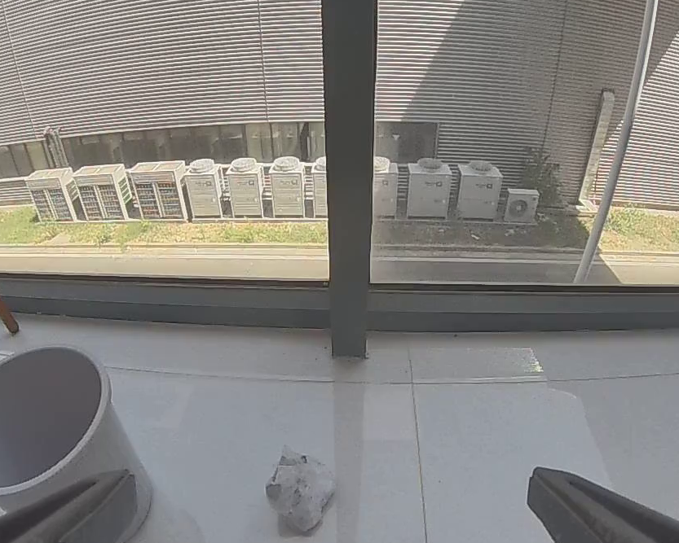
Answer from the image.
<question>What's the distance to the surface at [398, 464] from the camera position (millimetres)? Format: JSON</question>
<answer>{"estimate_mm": 614}</answer>
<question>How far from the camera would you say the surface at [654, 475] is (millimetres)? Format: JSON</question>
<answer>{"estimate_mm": 554}</answer>
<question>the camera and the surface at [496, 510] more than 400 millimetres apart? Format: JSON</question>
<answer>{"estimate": true}</answer>
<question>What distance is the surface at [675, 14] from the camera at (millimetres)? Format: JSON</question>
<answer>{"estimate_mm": 559}</answer>
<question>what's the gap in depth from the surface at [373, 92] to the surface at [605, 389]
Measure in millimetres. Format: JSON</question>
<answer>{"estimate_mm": 185}</answer>
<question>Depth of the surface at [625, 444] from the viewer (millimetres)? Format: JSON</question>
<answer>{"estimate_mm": 610}</answer>
